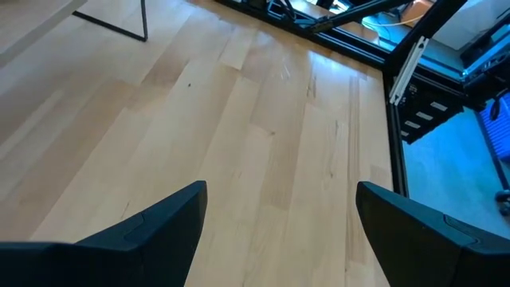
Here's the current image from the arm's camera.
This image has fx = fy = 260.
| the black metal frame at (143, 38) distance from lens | 46.7 cm |
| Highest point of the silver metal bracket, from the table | 10.4 cm |
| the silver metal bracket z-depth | 58.8 cm |
